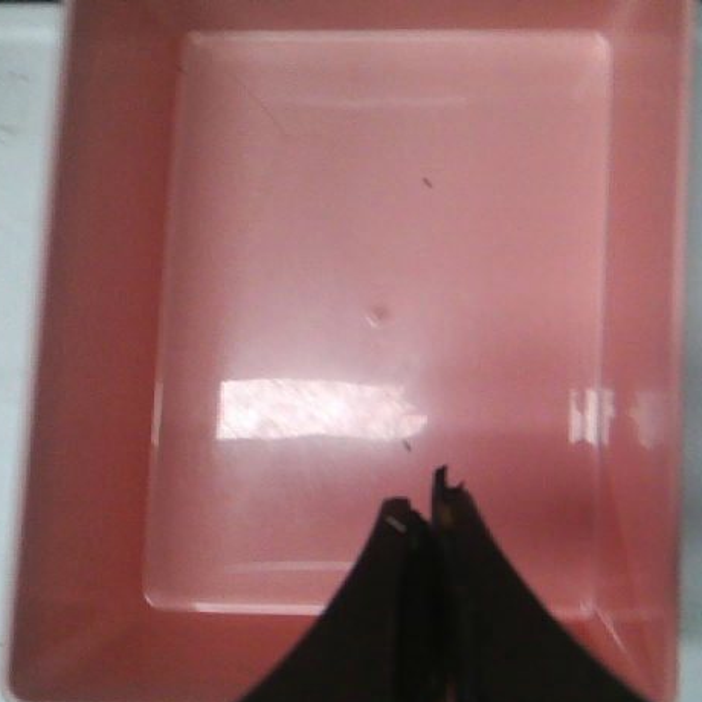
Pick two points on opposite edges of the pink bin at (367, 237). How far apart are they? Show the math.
True size ≈ 23.3 cm
Opposite edges: (40, 343), (679, 359)
Apparent size = √((679 − 40)² + (359 − 343)²) = 639 px
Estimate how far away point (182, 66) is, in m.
0.39
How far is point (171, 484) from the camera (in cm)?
37.0
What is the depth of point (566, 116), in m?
0.38
